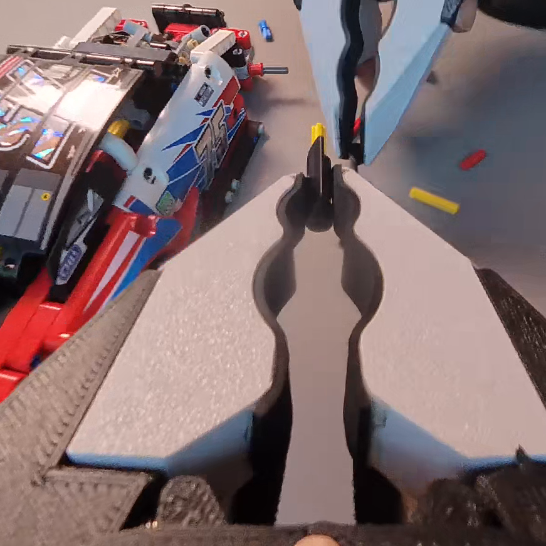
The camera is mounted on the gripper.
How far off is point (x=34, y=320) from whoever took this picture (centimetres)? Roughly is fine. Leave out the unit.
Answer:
18
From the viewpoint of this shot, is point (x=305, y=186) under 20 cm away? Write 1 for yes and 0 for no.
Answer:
1
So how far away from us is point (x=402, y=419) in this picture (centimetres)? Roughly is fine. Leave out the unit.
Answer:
7
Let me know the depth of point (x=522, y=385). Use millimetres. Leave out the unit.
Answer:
73
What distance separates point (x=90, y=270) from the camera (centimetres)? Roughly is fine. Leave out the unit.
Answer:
18
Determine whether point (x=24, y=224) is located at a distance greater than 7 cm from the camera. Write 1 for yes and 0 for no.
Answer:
1
